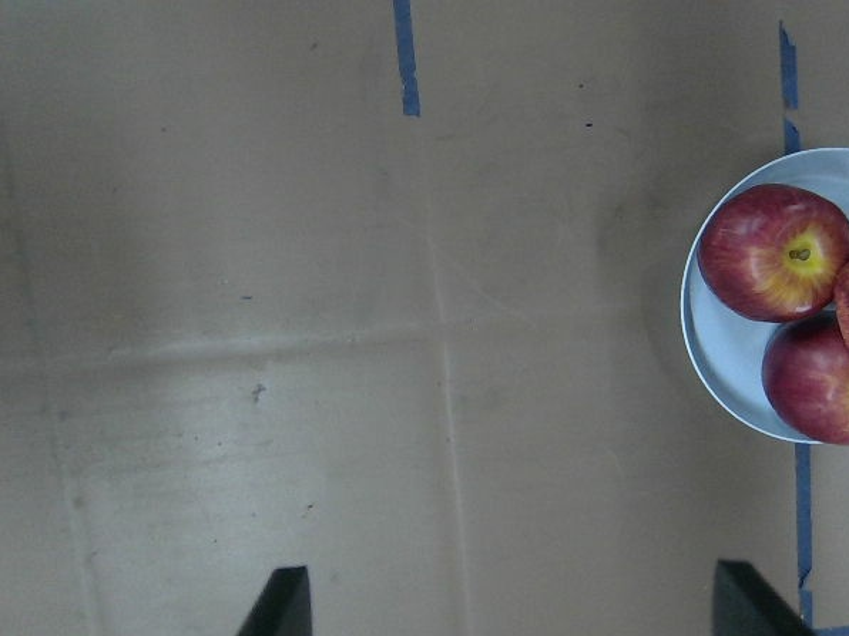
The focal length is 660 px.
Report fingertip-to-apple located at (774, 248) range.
264 mm
